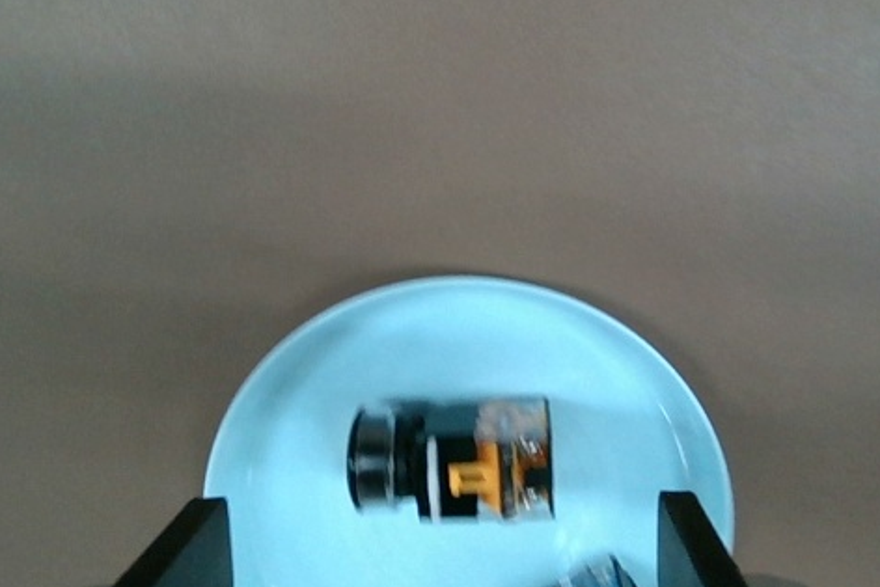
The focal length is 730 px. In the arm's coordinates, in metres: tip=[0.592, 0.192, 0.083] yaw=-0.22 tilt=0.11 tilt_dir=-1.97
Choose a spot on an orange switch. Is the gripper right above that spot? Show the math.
Orange switch: at (453, 461)
Where the gripper would land: (470, 361)
Error right in the image ~ -0.004 m
Error up in the image ~ -0.020 m
Image right, in the arm's axes = (cos(yaw), sin(yaw)) = (cos(-0.22), sin(-0.22)) = (0.976, -0.218)
Image up, in the arm's axes = (-sin(yaw), cos(yaw)) = (0.218, 0.976)
Move = error right * image right + error up * image up = -0.004 * (0.976, -0.218) + (-0.020) * (0.218, 0.976) = (-0.008, -0.019) m
Goal = tip + move = (0.592, 0.192) + (-0.008, -0.019) = (0.584, 0.173) m
Distance to move = sqrt((-0.008)**2 + (-0.019)**2) = 0.021 m
Lined up (within 0.02 m)? 0.021 >= 0.02, so no
